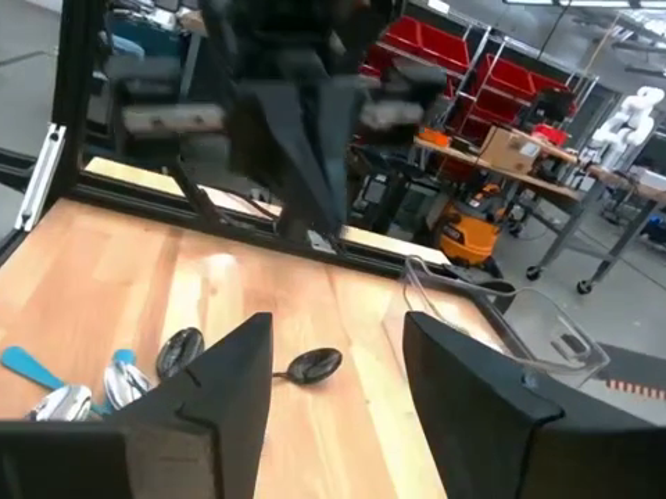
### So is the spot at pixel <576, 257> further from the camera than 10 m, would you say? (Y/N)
N

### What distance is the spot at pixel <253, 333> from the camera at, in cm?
Somewhere near 9.0 cm.

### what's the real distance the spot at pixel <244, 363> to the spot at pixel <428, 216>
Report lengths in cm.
They're about 327.9 cm apart.

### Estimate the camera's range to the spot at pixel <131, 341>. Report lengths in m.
I'd estimate 0.442 m.

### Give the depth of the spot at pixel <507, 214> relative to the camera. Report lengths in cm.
It's about 343.1 cm away.

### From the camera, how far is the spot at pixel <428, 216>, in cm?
The spot at pixel <428, 216> sits about 327.3 cm away.

